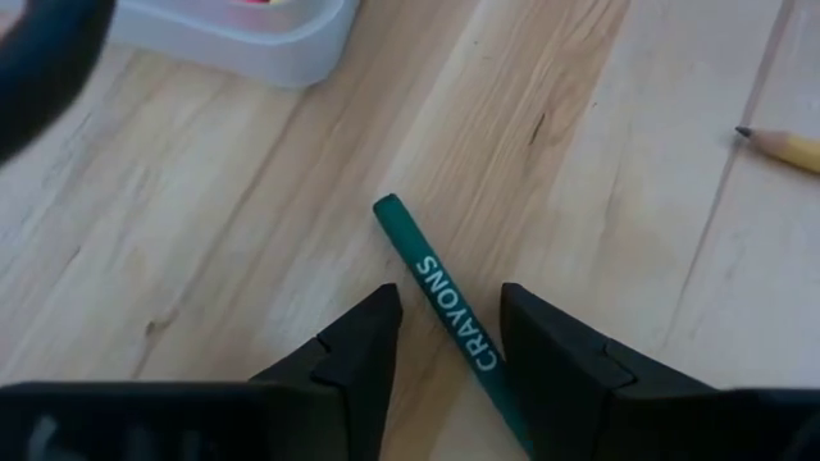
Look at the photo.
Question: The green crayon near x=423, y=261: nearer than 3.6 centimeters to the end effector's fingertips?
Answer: Yep.

